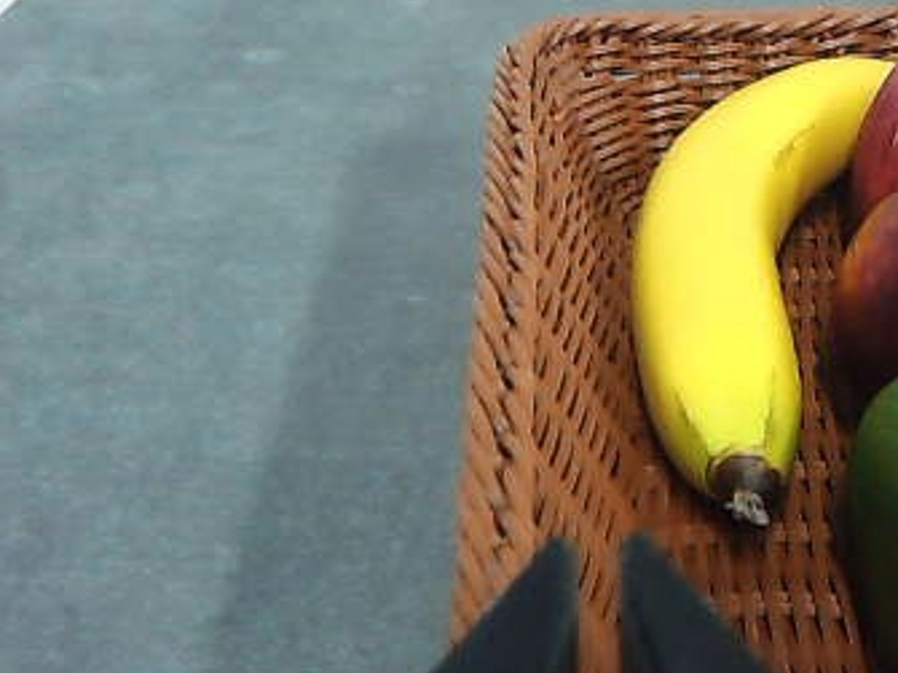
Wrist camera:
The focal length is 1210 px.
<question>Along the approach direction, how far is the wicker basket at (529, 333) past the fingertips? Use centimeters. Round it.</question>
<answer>13 centimetres forward.</answer>
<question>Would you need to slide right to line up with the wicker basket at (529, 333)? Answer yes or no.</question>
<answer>No.</answer>
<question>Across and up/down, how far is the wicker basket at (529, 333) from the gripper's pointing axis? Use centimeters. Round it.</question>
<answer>2 centimetres left / 3 centimetres down.</answer>
